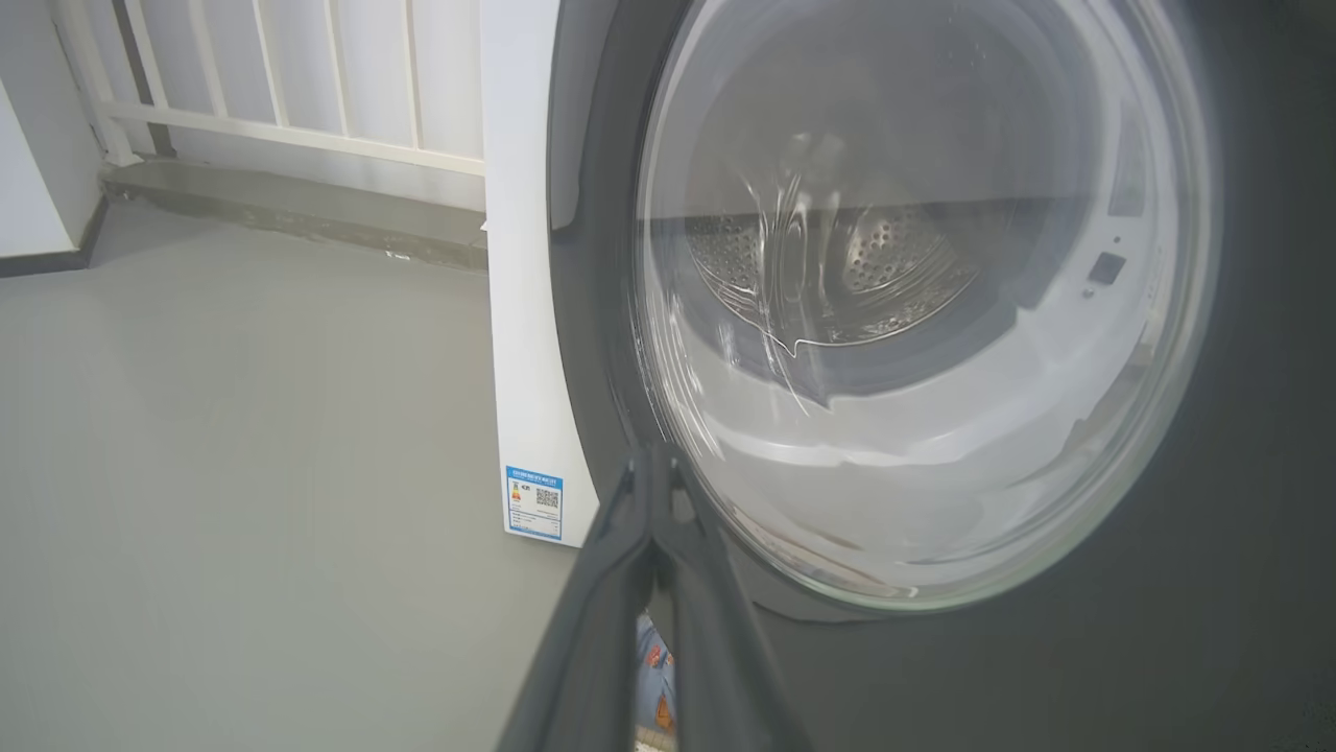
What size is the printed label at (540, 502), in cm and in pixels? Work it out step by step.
True size ≈ 6.4 cm
Edges: (507, 502), (562, 502)
Size in the image = 562 - 507 = 55 px
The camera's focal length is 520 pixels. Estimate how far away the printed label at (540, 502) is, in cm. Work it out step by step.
Distance from the camera = focal length * true size / size in the image = 520 * 6.4 / 55 = 60.5 cm
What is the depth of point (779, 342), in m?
0.457
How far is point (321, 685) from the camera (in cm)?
46.2
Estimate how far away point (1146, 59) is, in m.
0.291
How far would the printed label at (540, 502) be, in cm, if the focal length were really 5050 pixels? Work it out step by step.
Distance from the camera = focal length * true size / size in the image = 5050 * 6.4 / 55 = 587.6 cm
